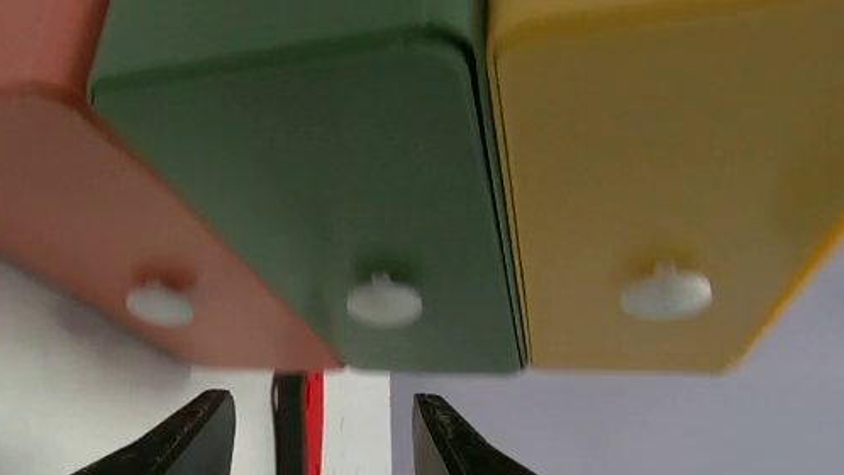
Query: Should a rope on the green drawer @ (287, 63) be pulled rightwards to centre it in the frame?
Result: Yes.
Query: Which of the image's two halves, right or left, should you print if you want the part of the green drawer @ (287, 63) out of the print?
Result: Right.
